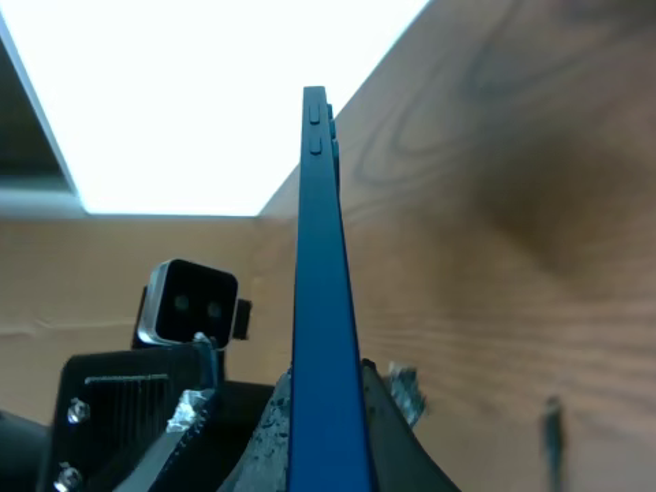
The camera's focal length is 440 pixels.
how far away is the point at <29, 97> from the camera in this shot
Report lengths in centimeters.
50.5 cm.
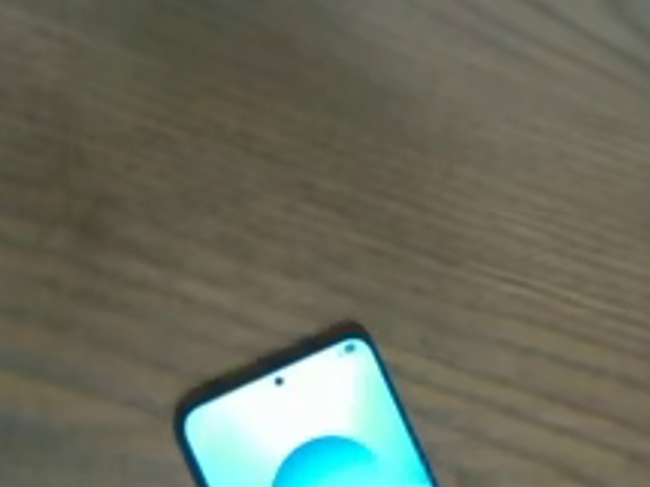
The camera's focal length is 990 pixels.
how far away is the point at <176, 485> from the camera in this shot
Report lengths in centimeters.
32.8 cm.
